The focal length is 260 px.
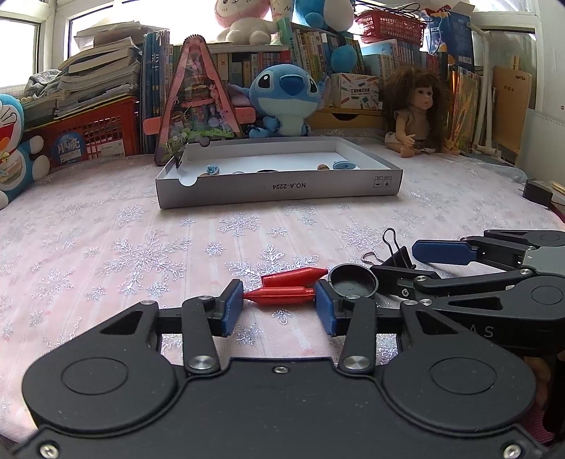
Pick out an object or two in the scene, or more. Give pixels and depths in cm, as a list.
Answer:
- snowflake cloth (141, 233): 23.3 cm

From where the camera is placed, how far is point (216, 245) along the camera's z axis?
22.0cm

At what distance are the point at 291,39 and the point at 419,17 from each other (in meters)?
0.499

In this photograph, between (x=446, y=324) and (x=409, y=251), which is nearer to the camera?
(x=446, y=324)

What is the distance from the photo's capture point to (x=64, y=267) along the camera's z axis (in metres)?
0.176

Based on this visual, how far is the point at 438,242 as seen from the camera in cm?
17.8

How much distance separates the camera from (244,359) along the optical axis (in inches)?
2.42

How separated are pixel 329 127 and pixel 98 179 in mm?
530

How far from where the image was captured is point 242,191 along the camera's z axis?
285mm

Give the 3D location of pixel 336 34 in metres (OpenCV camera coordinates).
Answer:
(0.157, -0.528, 0.592)

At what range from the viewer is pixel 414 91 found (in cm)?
52.2

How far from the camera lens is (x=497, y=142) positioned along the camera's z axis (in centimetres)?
64.6

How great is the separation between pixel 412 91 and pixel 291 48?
0.316 m

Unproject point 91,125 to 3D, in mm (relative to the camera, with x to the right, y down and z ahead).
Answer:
(-432, -220, 458)

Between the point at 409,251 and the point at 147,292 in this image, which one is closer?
the point at 147,292

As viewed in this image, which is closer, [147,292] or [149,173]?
[147,292]

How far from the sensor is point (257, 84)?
476 mm

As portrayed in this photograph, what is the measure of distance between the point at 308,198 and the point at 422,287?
19.4 cm
